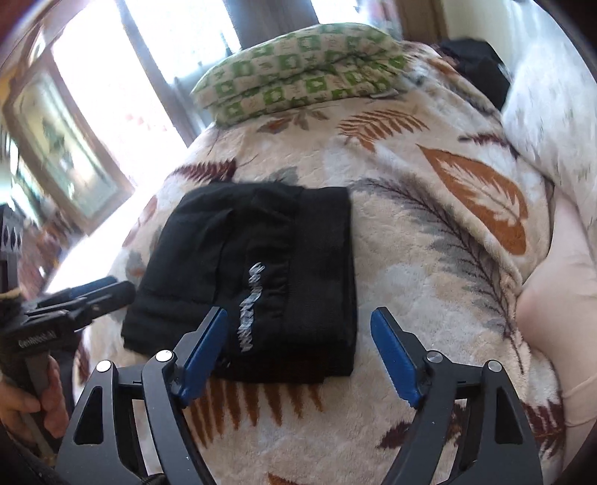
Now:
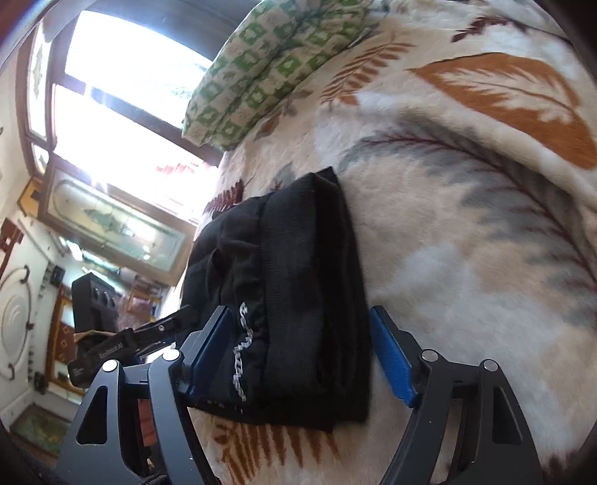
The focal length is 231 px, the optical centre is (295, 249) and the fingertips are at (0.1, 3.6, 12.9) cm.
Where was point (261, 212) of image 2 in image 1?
[298, 197]
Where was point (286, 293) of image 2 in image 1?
[315, 263]
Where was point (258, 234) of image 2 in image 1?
[293, 212]
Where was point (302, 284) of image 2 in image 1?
[330, 261]
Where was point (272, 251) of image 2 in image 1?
[306, 229]
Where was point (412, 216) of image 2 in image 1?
[397, 243]
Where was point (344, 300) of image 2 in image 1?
[348, 281]
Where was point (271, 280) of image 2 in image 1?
[301, 250]
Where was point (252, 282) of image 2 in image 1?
[282, 247]
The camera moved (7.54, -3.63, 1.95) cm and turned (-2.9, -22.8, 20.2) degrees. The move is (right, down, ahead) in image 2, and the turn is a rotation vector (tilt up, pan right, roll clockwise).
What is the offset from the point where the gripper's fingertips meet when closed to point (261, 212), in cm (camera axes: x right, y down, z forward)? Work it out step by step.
In image 1: (298, 197)
Lens distortion: small
Corrected for the turn = (298, 197) rotated by (2.9, 22.8, -20.2) degrees = (371, 166)
Shift in x = 371 − 261 = 110 px
Pixels from centre = 371 − 295 = 76 px
Depth = (focal length × move right − pixels from centre × move ahead) ÷ shift = (231 × 7.54 − 76 × 1.95) ÷ 110 = (1741.74 − 148.2) ÷ 110 = 1593.54 ÷ 110 = 14.5 cm
Right of the camera = (x − centre x) × depth ÷ focal length = (261 − 295) × 14.5 ÷ 231 = -2.1 cm
Down from the camera = (y − centre y) × depth ÷ focal length = (212 − 249) × 14.5 ÷ 231 = -2.3 cm
From the fingertips = (right, down, depth) − fingertips = (-2.1, -2.3, 14.5) − (0.1, 3.6, 12.9) = (-2.2, -5.9, 1.6) cm
Would closing now pinch that exact spot? no
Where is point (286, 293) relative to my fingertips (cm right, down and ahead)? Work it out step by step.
In image 1: (315, 263)
Lens distortion: small
Corrected for the turn = (315, 263) rotated by (2.9, 22.8, -20.2) degrees = (416, 226)
Shift in x = 416 − 286 = 130 px
Pixels from centre = 416 − 295 = 121 px
Depth = (focal length × move right − pixels from centre × move ahead) ÷ shift = (231 × 7.54 − 121 × 1.95) ÷ 130 = (1741.74 − 235.95) ÷ 130 = 1505.79 ÷ 130 = 11.6 cm
Right of the camera = (x − centre x) × depth ÷ focal length = (286 − 295) × 11.6 ÷ 231 = -0.5 cm
Down from the camera = (y − centre y) × depth ÷ focal length = (293 − 249) × 11.6 ÷ 231 = 2.2 cm
From the fingertips = (right, down, depth) − fingertips = (-0.5, 2.2, 11.6) − (0.1, 3.6, 12.9) = (-0.6, -1.4, -1.3) cm
Would closing now pinch that exact spot? maybe
